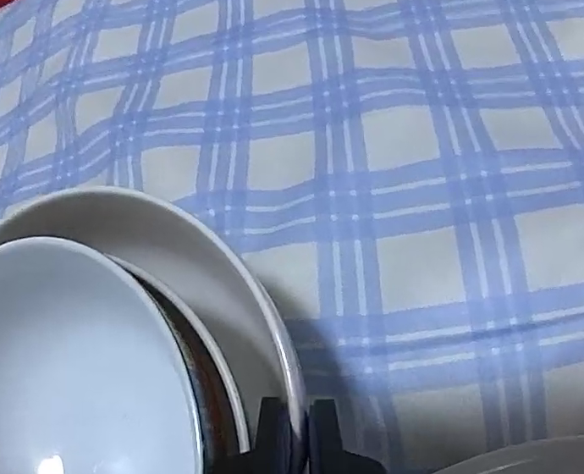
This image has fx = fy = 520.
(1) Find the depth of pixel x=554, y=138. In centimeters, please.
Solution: About 18.9 centimetres.
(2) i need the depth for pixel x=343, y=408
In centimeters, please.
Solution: About 16.8 centimetres.
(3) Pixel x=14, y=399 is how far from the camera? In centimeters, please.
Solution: About 14.7 centimetres.
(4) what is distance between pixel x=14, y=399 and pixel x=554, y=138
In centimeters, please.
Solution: About 22.1 centimetres.
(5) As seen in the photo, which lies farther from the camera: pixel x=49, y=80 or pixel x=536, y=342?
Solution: Pixel x=49, y=80.
